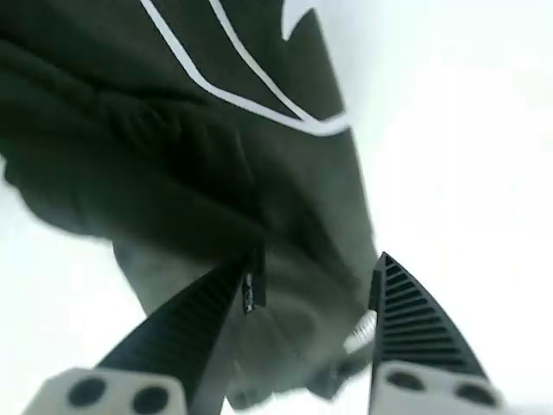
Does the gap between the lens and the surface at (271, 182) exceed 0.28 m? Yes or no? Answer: No
